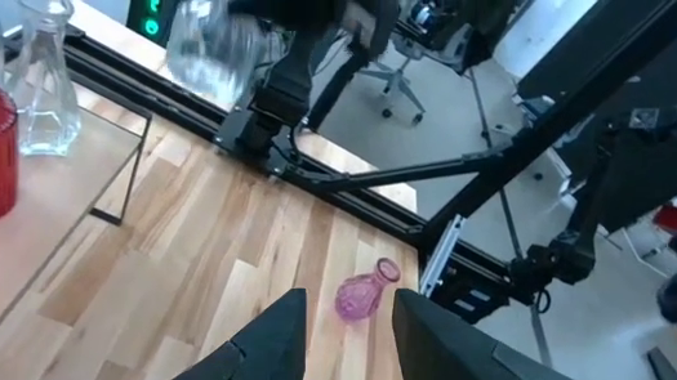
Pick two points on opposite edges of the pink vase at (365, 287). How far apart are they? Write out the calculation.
Physical span ≈ 4.6 cm
Endpoints: (356, 277), (379, 301)
Span in pixels = sqrt((379 - 356)^2 + (301 - 277)^2) = 33 px
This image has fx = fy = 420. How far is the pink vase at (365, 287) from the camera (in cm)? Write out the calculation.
Depth = focal length * physical span / span in pixels = 420 * 4.6 / 33 = 58.5 cm
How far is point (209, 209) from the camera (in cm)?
61.6
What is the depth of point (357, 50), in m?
0.34
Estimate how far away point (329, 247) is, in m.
0.69
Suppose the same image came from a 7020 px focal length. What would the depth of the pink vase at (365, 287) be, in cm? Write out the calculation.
Depth = focal length * physical span / span in pixels = 7020 * 4.6 / 33 = 978.5 cm
